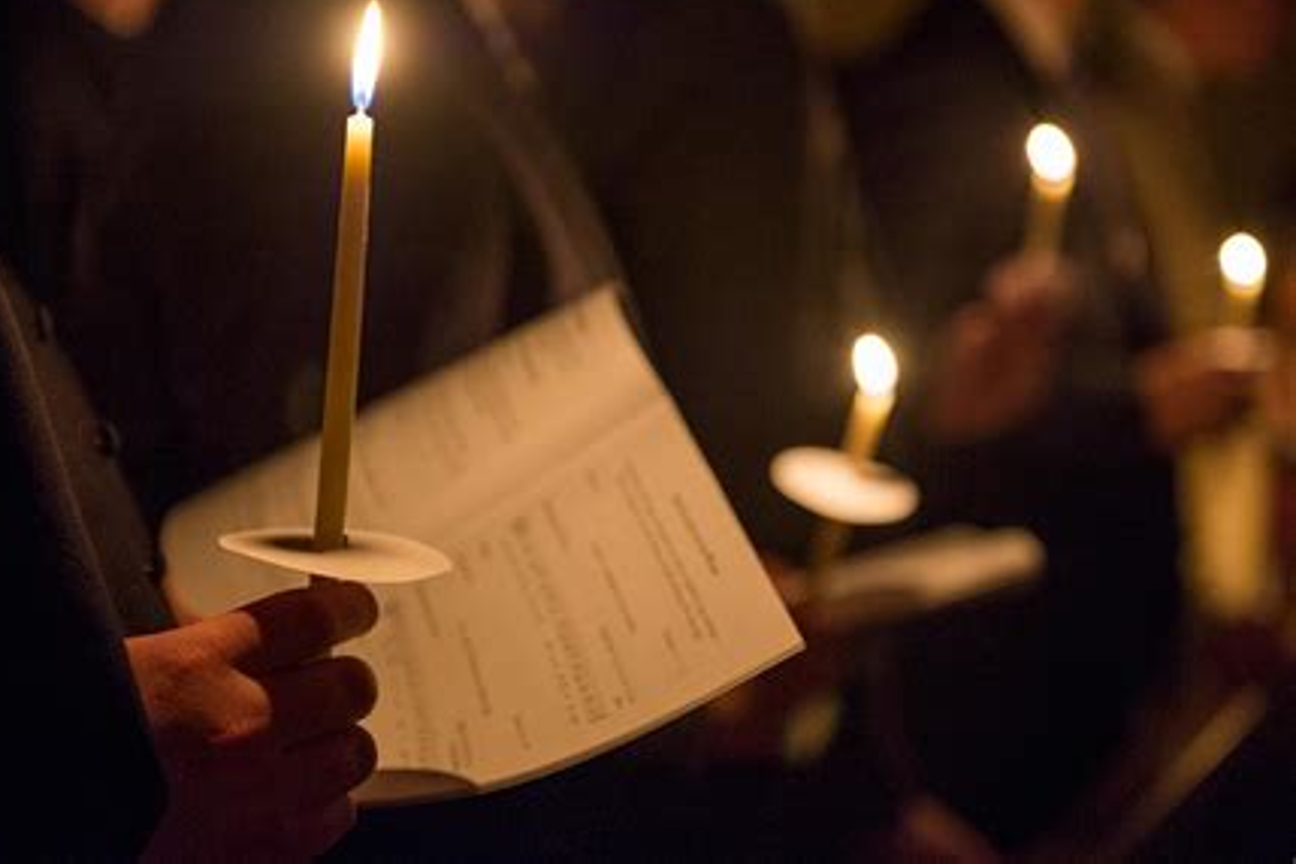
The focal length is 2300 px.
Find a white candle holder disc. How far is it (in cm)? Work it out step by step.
Pixel: (345, 560)
Endpoints: (219, 542), (448, 566)
Span in the image = √((448 − 219)² + (566 − 542)²) = 230 px
True span ≈ 7.8 cm
Depth = focal length × true span / span in the image = 2300 × 7.8 / 230 = 78.0 cm
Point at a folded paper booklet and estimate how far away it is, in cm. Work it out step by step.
Pixel: (527, 551)
Endpoints: (164, 539), (768, 581)
Span in the image = √((768 − 164)² + (581 − 539)²) = 605 px
True span ≈ 23.2 cm
Depth = focal length × true span / span in the image = 2300 × 23.2 / 605 = 88.2 cm
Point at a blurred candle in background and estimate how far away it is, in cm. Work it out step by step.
Pixel: (1049, 185)
Endpoints: (1043, 252), (1052, 125)
Span in the image = √((1052 − 1043)² + (252 − 125)²) = 127 px
True span ≈ 7.5 cm
Depth = focal length × true span / span in the image = 2300 × 7.5 / 127 = 135.8 cm
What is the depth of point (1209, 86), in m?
2.027
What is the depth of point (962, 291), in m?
1.652
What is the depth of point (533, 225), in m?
1.109
